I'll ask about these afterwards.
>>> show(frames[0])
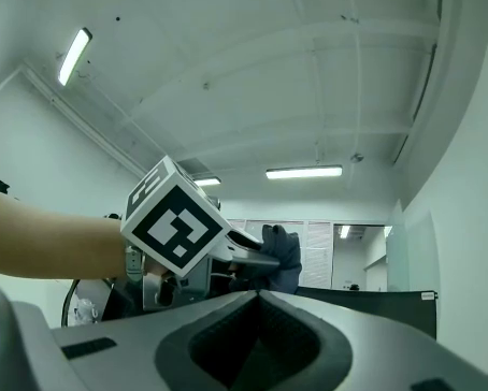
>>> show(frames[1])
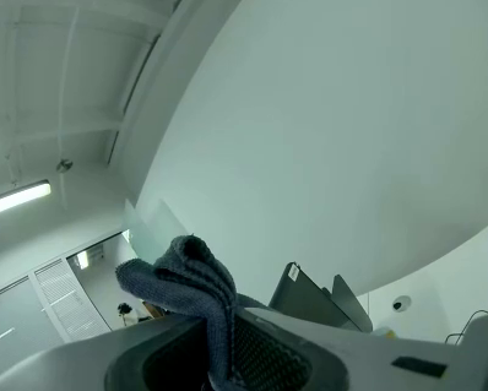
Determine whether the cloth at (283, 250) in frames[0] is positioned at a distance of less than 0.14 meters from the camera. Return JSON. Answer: {"estimate": false}
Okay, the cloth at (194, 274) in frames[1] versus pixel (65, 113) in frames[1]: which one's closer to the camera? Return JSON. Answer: {"estimate": "cloth at (194, 274) in frames[1]"}
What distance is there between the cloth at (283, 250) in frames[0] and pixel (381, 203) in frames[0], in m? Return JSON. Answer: {"estimate_m": 2.96}
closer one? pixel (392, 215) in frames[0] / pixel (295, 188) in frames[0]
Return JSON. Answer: {"estimate": "pixel (392, 215) in frames[0]"}
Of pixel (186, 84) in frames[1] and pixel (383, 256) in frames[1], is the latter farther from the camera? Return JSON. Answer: {"estimate": false}
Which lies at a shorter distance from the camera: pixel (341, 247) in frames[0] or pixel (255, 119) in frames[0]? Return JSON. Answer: {"estimate": "pixel (255, 119) in frames[0]"}
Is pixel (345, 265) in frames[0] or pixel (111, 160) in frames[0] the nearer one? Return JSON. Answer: {"estimate": "pixel (111, 160) in frames[0]"}
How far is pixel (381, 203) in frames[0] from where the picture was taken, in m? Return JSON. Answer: {"estimate_m": 2.16}
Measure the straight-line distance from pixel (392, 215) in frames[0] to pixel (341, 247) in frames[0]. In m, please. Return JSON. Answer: {"estimate_m": 3.17}
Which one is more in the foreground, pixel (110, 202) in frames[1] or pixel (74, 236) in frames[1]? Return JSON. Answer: {"estimate": "pixel (74, 236) in frames[1]"}
